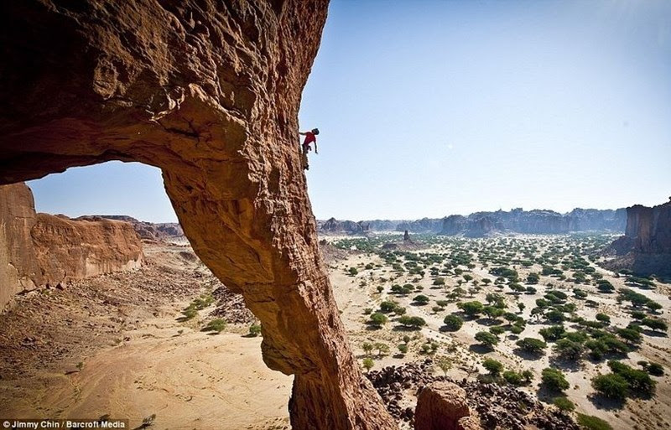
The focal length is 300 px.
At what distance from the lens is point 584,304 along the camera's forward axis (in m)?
47.2

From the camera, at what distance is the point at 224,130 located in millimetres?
6117

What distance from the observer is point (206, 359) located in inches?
910

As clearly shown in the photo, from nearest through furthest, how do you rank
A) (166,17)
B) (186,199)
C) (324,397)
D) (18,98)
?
(18,98) → (166,17) → (186,199) → (324,397)

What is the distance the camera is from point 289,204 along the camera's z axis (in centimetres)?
878

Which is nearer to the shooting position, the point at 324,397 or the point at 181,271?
the point at 324,397

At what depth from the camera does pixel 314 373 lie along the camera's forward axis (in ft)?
34.8

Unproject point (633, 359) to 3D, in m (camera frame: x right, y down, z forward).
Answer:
(28.99, 14.03, 28.89)

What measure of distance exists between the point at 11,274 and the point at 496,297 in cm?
5854

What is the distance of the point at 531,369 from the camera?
86.9 feet

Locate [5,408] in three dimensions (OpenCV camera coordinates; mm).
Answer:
(-16948, 9949, 15258)

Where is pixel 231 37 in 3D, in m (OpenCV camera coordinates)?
(-2.13, -3.66, 6.11)

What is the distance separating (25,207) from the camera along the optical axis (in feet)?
84.5

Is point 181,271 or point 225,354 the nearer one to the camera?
point 225,354

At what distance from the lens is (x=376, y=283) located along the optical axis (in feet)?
199

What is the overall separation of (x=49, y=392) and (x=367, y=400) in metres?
18.9

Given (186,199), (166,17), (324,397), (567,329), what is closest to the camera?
(166,17)

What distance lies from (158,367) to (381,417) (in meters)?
17.4

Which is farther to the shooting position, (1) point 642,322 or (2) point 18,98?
(1) point 642,322

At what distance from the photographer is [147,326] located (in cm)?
3058

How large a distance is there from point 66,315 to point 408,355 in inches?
1230

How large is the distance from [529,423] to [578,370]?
15.2 meters

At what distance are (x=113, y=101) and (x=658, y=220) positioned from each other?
113 metres
